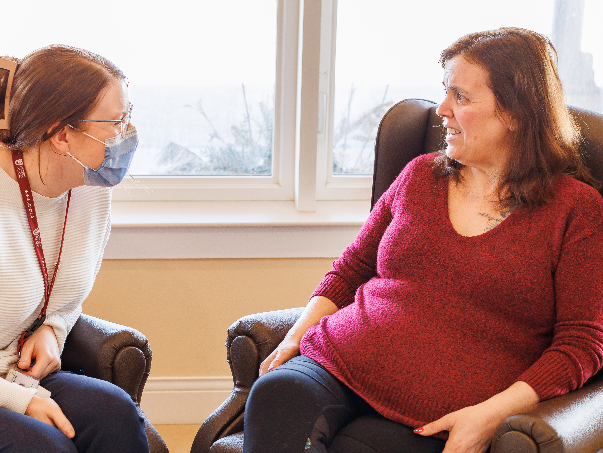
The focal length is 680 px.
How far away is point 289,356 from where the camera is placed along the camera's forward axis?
1.46 metres

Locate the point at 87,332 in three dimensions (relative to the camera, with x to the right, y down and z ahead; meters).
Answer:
(-0.49, 0.24, 1.51)

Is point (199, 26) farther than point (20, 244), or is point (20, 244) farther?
point (199, 26)

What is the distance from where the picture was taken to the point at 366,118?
2.41 meters

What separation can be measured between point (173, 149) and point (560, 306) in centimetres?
146

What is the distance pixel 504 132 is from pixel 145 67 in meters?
1.31

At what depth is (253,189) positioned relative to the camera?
94.1 inches

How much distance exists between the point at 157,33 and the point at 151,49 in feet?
0.18

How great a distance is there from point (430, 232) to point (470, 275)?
134 mm

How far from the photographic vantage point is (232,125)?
2.36 m

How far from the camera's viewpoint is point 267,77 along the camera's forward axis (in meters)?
2.35

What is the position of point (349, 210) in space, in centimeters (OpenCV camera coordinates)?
(16, -5, 235)

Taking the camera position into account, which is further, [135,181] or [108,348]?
[135,181]

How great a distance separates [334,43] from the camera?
2.31 metres

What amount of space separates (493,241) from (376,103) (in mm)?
1133

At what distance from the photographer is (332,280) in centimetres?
162

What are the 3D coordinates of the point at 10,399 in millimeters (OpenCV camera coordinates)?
(-544, 324, 1218)

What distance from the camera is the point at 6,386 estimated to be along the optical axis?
1.22 meters

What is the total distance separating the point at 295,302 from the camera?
7.52ft

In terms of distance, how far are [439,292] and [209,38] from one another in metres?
1.33

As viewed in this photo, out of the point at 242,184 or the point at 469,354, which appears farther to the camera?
the point at 242,184
